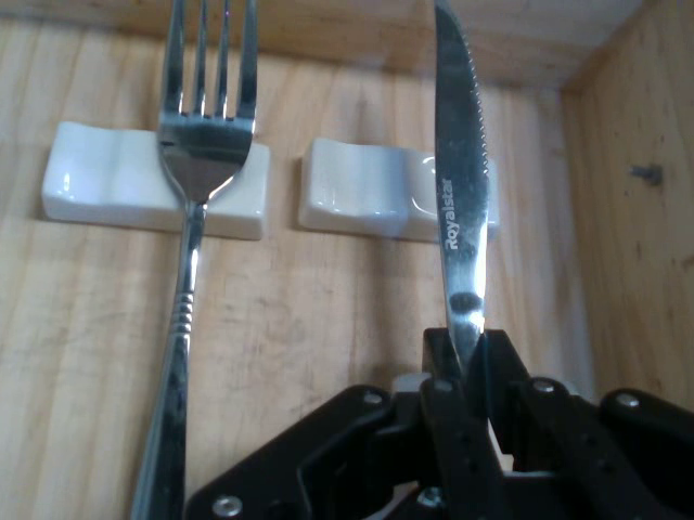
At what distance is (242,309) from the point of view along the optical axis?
9.00 inches

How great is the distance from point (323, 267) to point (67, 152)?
0.313 ft

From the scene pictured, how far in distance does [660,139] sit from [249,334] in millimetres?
158

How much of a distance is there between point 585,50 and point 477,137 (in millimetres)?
111

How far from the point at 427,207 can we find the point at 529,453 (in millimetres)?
126

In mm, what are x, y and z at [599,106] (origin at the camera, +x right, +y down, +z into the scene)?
(102, -62, 269)

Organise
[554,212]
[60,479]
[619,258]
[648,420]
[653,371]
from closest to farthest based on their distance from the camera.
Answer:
[648,420] < [60,479] < [653,371] < [619,258] < [554,212]

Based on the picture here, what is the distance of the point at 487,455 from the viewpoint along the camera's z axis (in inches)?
4.23

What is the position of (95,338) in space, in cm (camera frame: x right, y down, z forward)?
(-8.2, 2.6, 21.6)

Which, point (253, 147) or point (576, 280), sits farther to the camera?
point (576, 280)

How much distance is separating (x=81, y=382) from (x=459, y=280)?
0.407ft

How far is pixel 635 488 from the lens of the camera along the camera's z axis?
0.098 metres

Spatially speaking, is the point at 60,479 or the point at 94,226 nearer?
the point at 60,479

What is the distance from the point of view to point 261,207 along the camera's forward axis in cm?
23.1

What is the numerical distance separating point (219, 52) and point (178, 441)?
5.33 inches

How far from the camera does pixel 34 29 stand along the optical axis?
10.18 inches

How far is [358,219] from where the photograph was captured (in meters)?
0.240

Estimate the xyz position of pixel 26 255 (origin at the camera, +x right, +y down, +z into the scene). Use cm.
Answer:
(-10.8, -0.1, 22.3)

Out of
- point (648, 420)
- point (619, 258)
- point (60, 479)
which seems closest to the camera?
point (648, 420)

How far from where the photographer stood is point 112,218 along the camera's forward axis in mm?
226

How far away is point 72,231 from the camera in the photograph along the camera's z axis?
0.750ft

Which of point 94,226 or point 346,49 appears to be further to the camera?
point 346,49

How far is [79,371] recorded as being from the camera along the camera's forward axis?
0.211 meters
